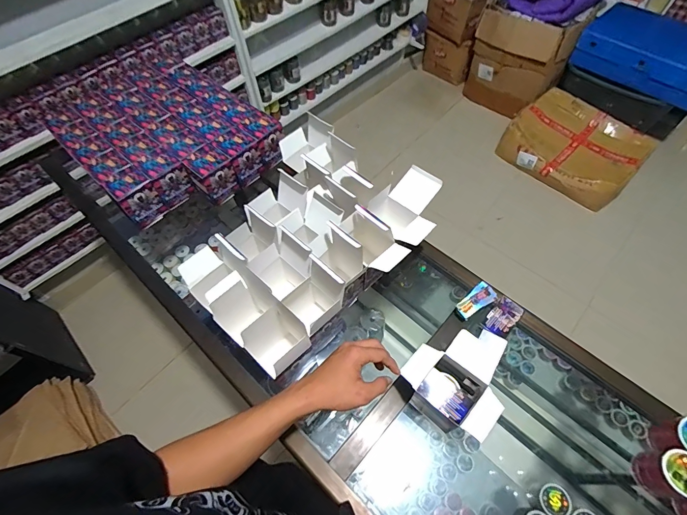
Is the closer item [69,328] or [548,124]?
[69,328]

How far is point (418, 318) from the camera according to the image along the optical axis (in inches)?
49.53

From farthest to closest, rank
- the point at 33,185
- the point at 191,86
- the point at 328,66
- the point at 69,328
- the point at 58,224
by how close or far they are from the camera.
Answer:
the point at 328,66 > the point at 69,328 > the point at 58,224 > the point at 33,185 > the point at 191,86

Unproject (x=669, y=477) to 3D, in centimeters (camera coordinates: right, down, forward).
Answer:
(41.4, 28.0, 45.3)

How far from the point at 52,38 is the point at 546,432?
192.6cm

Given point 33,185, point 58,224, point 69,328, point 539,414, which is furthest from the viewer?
point 69,328

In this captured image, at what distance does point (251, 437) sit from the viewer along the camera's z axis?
0.43m

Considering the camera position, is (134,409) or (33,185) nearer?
(33,185)

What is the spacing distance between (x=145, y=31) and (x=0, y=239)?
917 mm

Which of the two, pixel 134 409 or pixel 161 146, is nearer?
pixel 161 146

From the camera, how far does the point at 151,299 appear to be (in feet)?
5.85

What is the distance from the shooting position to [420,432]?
3.327 ft

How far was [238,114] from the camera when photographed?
802mm

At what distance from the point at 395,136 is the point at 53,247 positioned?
1.78 m

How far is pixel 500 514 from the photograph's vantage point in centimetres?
92.0

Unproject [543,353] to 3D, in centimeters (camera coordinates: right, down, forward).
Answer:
(62.6, 30.0, 111.4)

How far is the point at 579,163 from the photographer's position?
1832mm

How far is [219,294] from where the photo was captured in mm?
536

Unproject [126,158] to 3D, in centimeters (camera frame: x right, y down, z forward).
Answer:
(-45.7, -20.7, 74.9)

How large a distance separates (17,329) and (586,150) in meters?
2.75

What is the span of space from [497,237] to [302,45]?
1.35 meters

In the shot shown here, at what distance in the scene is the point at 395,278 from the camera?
1.24 m

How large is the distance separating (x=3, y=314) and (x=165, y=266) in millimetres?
941
